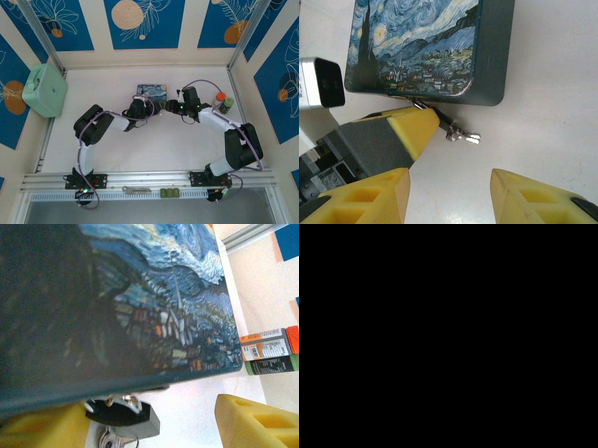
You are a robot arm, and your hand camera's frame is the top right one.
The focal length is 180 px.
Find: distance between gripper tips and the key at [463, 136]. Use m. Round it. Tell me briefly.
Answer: Measured from the fingertips, the key at [463, 136] is 0.11 m away.
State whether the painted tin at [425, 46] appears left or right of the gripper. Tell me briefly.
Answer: Horizontally, the painted tin at [425, 46] is offset from the gripper to the left.
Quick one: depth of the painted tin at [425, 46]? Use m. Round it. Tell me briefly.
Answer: The painted tin at [425, 46] lies at roughly 0.15 m from the camera.
